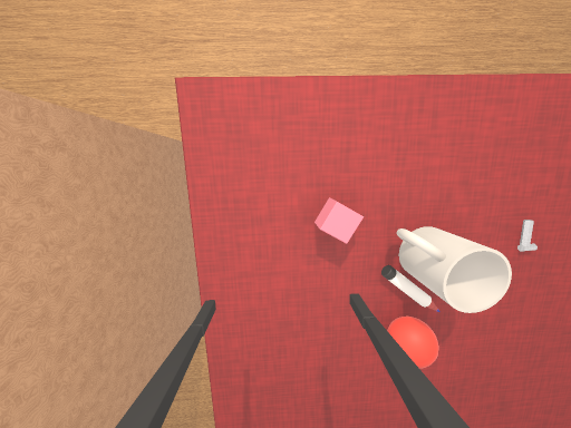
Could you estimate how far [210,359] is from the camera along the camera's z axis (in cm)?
30.6

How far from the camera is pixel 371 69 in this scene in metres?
0.895

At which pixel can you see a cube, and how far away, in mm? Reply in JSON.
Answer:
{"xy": [338, 221], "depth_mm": 240}

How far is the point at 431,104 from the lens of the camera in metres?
0.255

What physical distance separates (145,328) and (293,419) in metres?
0.431

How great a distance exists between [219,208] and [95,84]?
996 mm

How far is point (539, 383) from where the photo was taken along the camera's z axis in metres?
0.346

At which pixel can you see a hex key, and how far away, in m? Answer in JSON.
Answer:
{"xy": [526, 236], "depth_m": 0.286}

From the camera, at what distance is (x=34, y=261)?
0.312 m

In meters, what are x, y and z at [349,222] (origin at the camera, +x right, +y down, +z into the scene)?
(0.069, 0.009, 0.241)

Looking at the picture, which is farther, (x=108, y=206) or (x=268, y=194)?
(x=108, y=206)

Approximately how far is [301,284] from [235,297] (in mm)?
86

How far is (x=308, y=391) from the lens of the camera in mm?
325

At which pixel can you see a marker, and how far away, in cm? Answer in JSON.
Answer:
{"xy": [408, 287], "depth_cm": 28.1}

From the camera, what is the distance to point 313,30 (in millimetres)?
857

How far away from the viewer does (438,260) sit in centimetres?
22.1

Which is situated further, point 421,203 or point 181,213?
point 181,213

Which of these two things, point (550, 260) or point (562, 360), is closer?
point (550, 260)

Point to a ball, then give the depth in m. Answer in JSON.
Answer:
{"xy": [415, 340], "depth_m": 0.260}

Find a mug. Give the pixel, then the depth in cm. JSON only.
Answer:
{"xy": [465, 279], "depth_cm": 25.8}

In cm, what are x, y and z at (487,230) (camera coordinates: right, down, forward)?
(26.0, 2.1, 29.0)

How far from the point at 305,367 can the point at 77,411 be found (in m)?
0.386
